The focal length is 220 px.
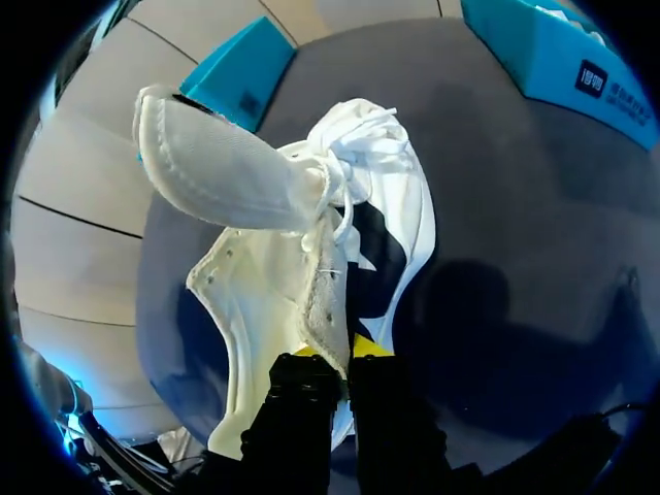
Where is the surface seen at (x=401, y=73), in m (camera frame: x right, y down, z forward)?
(0.080, -0.252, 0.219)

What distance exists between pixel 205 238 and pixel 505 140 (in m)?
0.431

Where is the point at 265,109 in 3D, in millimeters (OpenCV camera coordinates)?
(-144, -261, 313)

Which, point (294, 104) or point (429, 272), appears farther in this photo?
point (294, 104)

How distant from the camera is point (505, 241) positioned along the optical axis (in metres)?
0.147

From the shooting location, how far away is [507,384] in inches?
4.74

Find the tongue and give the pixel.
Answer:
(210, 164)

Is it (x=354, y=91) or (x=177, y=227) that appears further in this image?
(x=177, y=227)

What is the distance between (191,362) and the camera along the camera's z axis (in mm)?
280

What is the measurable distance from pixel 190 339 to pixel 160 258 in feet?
0.843

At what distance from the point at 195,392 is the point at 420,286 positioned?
16.58 inches

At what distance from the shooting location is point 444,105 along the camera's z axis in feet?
0.615

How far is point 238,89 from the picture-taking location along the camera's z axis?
246 millimetres

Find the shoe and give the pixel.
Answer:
[300, 278]

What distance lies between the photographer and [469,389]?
0.441ft

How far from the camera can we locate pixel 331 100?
25.4cm

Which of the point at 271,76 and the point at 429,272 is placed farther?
the point at 271,76

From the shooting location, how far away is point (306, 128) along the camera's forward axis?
0.848 ft

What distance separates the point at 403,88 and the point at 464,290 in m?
0.250
